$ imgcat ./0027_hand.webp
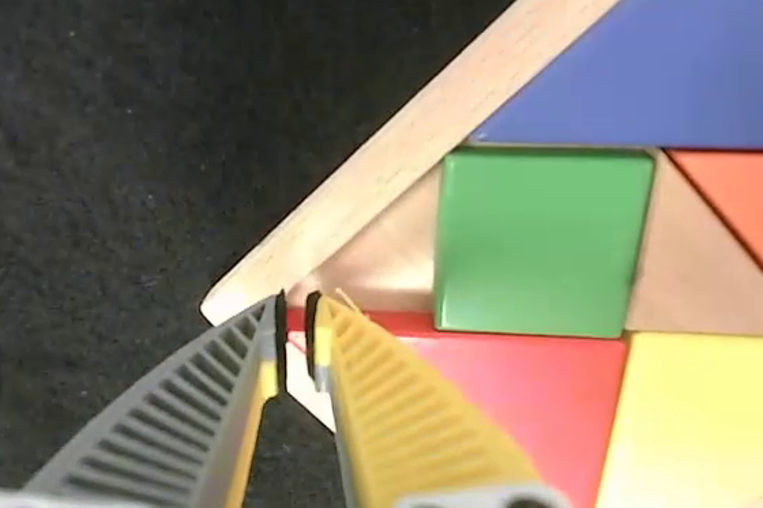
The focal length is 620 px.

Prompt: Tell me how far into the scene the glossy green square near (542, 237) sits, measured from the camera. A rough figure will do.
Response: Looks like 12 cm.

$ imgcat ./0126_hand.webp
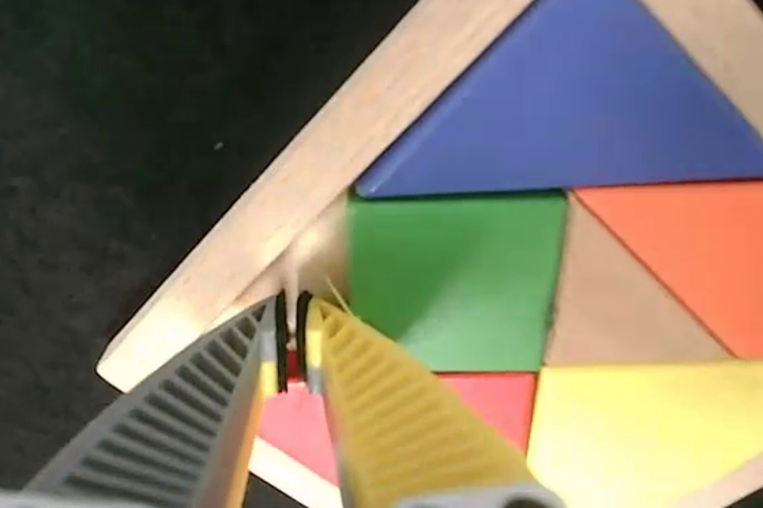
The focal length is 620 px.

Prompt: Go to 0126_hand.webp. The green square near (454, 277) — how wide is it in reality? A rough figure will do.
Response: Approximately 4 cm.

